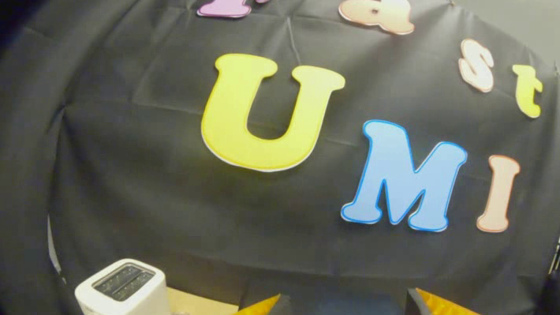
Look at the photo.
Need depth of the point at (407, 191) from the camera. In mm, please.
About 622 millimetres.
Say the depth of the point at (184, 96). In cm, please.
About 65.1 centimetres.
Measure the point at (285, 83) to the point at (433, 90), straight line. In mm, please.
About 438 millimetres.
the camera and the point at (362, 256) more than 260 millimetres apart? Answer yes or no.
Yes.
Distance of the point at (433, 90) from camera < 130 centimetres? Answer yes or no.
Yes.
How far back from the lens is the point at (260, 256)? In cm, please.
About 63.4 centimetres.
